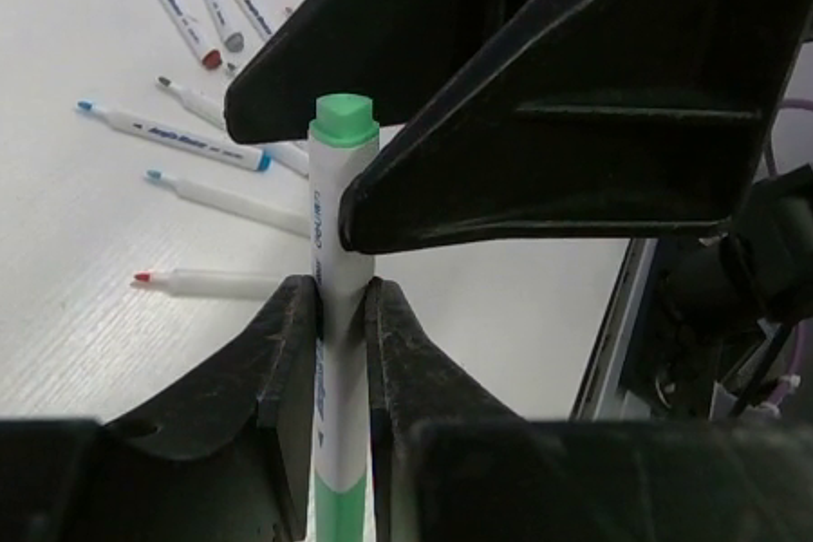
Edge to edge, the green cap at x=342, y=125 spans 1.0 cm.
When the green cap at x=342, y=125 and the white pen at x=206, y=53 are compared by distance to the camera, the closer is the green cap.
